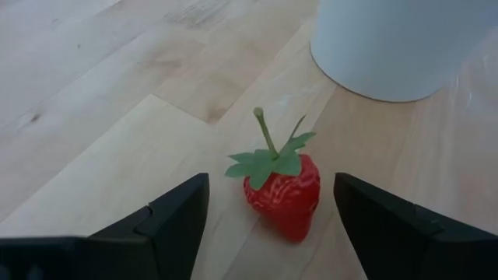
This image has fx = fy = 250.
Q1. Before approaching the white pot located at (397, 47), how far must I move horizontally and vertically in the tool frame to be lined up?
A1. right 6.5 cm, up 5.8 cm

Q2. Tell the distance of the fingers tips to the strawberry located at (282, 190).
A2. approx. 1.8 cm

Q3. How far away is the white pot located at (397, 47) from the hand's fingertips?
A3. approx. 9.6 cm

